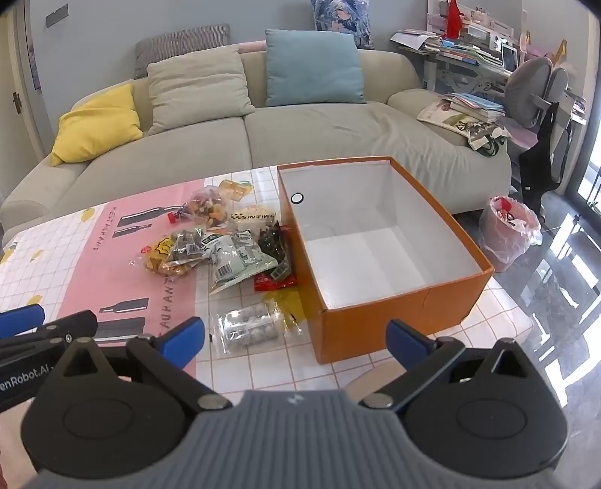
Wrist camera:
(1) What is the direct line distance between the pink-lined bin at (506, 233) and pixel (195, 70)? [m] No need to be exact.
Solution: 1.36 meters
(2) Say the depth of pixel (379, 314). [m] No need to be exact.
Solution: 0.26 meters
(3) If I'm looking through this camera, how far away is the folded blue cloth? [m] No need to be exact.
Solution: Folded blue cloth not found
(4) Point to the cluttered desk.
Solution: (469, 49)
